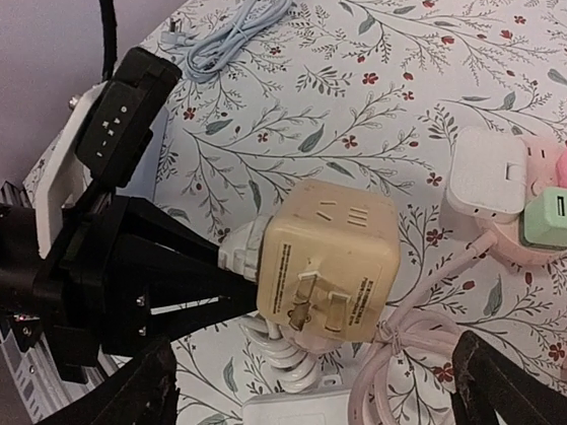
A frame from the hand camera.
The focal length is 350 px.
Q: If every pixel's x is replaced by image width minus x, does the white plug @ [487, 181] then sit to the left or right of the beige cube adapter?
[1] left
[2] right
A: 1
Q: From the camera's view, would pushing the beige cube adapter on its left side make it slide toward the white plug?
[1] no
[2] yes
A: 2
